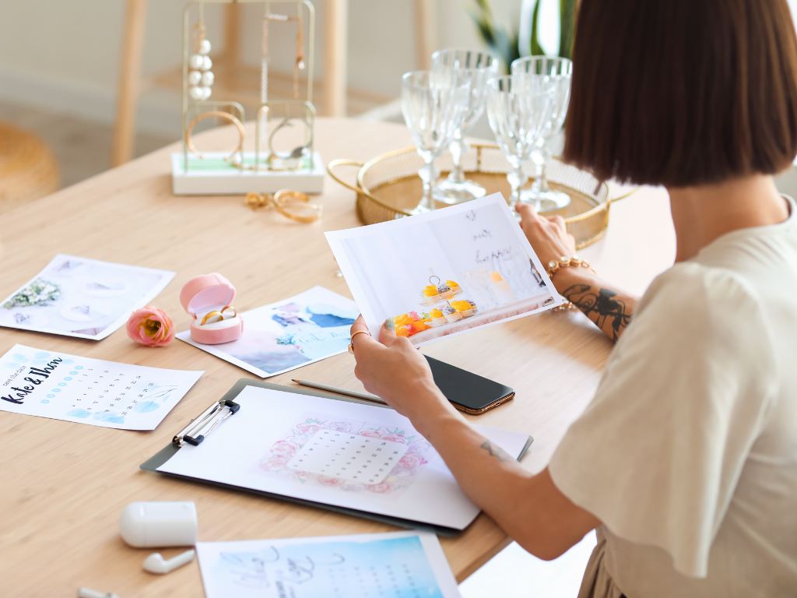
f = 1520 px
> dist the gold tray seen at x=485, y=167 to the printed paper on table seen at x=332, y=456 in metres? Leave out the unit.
0.69
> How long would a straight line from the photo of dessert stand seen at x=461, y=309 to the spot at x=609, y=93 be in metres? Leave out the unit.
0.35
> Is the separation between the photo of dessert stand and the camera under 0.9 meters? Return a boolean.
false
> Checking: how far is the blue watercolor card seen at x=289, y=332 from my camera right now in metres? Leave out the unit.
1.48
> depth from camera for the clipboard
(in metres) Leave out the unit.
1.34
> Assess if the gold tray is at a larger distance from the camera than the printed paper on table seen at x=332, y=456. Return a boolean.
true
